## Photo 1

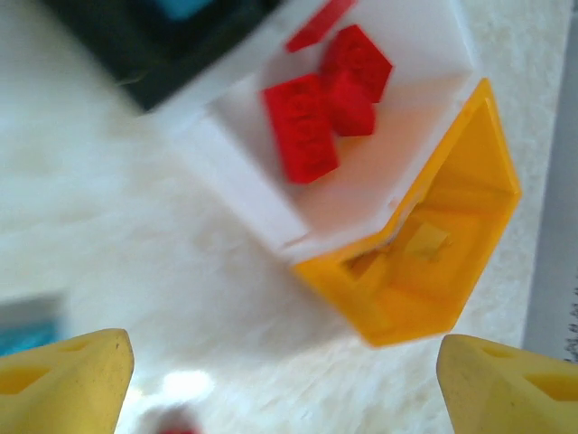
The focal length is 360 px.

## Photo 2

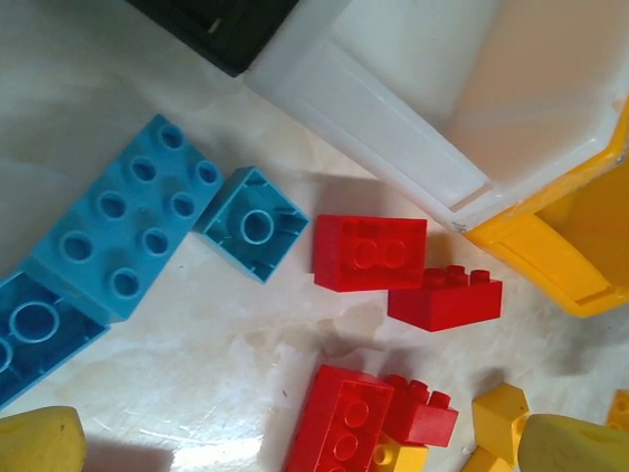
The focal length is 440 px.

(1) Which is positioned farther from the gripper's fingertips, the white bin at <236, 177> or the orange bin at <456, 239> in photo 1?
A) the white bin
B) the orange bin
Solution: B) the orange bin
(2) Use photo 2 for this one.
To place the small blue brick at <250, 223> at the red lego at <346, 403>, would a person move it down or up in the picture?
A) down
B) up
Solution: A) down
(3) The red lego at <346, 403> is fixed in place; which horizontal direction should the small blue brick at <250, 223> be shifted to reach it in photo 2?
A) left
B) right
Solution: B) right
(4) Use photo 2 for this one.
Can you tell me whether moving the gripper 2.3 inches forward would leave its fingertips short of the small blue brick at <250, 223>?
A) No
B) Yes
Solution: B) Yes
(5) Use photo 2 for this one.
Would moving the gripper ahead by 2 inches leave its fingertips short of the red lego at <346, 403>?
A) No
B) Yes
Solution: B) Yes
